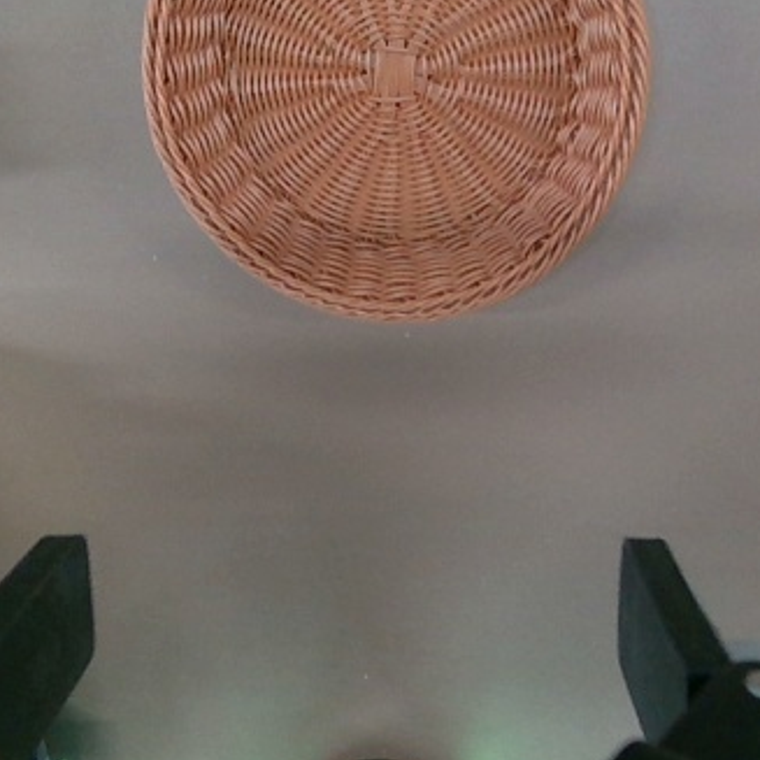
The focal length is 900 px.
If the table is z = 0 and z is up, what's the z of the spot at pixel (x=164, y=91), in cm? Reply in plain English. It's 5.2 cm up.
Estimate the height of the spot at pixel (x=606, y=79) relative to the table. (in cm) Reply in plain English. It's 3.3 cm up.
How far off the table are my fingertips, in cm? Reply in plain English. The tips are 43.6 cm up.
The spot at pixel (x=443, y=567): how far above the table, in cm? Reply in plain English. It's 0.0 cm up.
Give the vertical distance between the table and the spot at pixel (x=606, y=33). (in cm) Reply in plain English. Its height is 3.3 cm.
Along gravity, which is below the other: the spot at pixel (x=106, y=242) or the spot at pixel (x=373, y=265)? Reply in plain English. The spot at pixel (x=106, y=242) is lower.
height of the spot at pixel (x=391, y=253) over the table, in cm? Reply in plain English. Its height is 2.0 cm.
